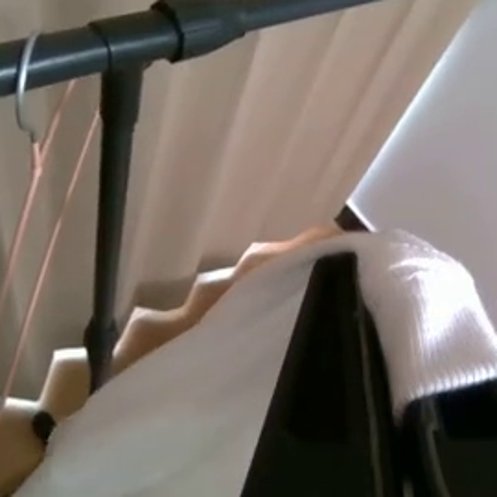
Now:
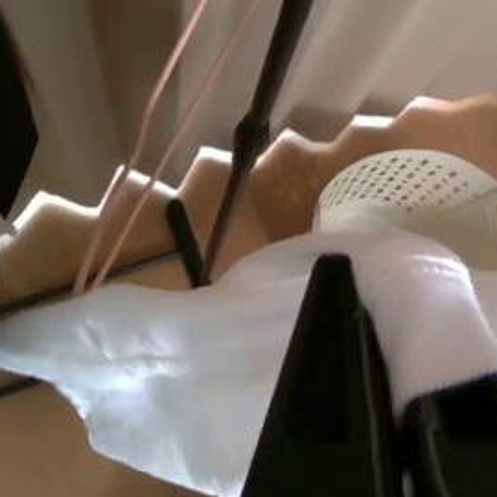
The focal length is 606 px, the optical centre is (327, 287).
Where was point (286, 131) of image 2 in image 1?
[135, 311]
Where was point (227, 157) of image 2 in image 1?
[82, 354]
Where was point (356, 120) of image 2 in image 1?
[200, 278]
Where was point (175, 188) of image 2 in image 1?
[36, 400]
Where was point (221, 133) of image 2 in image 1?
[71, 332]
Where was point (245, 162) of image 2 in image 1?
[101, 361]
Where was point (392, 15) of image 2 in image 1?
[204, 185]
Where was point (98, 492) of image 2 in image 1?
out of view
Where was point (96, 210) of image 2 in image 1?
out of view
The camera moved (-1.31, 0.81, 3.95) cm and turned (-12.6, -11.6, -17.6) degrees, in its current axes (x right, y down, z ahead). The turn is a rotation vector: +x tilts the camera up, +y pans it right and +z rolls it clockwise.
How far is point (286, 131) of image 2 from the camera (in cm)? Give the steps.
In image 1: (135, 311)
Lens distortion: small
Corrected for the turn = (135, 311) rotated by (12.6, 11.6, 17.6) degrees = (281, 140)
Disparity in y = 140 − 131 = 9 px, too small to triangulate
Estimated depth ≈ 145.1 cm
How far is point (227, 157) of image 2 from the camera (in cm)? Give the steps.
In image 1: (82, 354)
Lens distortion: small
Corrected for the turn = (82, 354) rotated by (12.6, 11.6, 17.6) degrees = (224, 166)
Disparity in y = 166 − 157 = 9 px, too small to triangulate
Estimated depth ≈ 143.8 cm
